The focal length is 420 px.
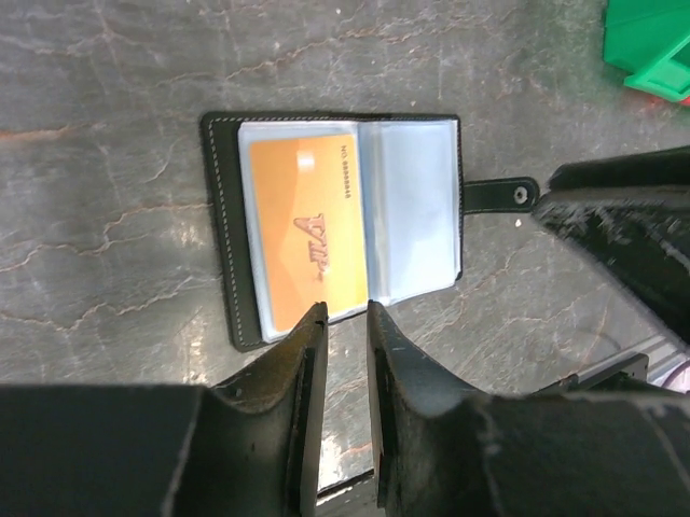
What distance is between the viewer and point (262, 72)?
18.2 cm

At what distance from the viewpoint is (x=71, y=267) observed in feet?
0.49

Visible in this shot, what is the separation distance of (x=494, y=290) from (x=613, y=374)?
258mm

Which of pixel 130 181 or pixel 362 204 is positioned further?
pixel 362 204

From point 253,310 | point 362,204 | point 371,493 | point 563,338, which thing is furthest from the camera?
point 563,338

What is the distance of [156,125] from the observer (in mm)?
159

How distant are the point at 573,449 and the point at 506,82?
30.2 centimetres

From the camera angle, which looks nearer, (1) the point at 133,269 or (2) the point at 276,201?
(1) the point at 133,269

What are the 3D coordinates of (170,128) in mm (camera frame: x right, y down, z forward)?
(-70, -51, 162)

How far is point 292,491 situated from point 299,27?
0.616 ft

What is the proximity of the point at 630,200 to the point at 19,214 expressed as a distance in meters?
0.21

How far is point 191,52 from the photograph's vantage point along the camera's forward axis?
16.3cm

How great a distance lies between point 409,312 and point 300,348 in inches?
6.46

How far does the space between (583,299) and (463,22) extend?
0.29m

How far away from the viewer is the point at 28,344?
0.474 feet

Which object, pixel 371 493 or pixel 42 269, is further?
pixel 371 493

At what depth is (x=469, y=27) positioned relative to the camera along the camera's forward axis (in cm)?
25.6

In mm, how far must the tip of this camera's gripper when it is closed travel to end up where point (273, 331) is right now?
58

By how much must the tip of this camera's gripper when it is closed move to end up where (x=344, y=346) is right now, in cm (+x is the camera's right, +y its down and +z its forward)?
(-0.2, 2.8, 8.2)

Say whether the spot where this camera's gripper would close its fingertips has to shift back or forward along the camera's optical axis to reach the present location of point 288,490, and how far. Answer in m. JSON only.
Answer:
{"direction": "back", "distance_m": 0.084}

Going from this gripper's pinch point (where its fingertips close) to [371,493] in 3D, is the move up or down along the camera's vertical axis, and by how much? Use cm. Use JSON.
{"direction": "down", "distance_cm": 12.5}

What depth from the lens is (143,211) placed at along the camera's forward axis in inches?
6.33

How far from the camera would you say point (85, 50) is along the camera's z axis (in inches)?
5.62

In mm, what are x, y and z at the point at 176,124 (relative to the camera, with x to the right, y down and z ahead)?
(-68, -53, 163)

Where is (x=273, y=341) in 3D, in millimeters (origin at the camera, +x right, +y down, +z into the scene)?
(-36, 38, 196)

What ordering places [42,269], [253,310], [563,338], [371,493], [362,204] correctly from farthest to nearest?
[563,338] > [371,493] > [362,204] > [253,310] > [42,269]

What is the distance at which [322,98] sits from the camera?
202 millimetres
